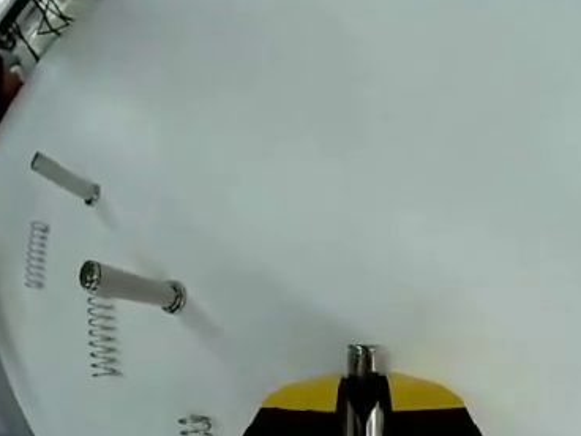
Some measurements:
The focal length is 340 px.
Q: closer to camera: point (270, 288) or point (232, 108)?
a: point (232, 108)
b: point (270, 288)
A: b
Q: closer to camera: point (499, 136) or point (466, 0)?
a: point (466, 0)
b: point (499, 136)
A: b
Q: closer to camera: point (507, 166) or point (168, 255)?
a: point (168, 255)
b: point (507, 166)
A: b
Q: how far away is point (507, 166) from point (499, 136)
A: 0.7 inches
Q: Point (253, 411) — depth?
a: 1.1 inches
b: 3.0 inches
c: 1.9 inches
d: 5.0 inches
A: d
